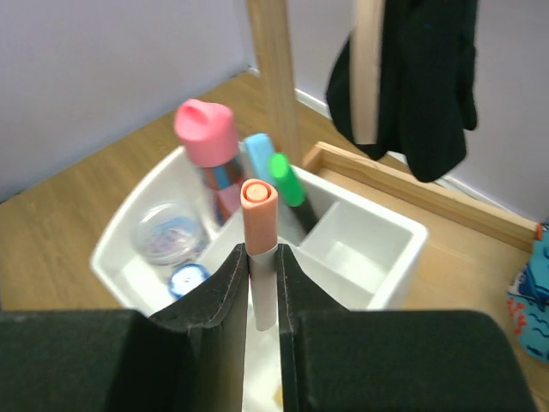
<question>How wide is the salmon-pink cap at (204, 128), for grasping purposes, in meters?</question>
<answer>roughly 0.039m</answer>
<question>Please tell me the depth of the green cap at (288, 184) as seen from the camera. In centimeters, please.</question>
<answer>23.5cm.</answer>
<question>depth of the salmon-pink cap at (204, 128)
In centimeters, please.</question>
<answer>It's about 23.3cm away.</answer>
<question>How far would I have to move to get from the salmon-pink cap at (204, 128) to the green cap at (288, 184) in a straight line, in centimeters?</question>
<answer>About 7.0cm apart.</answer>
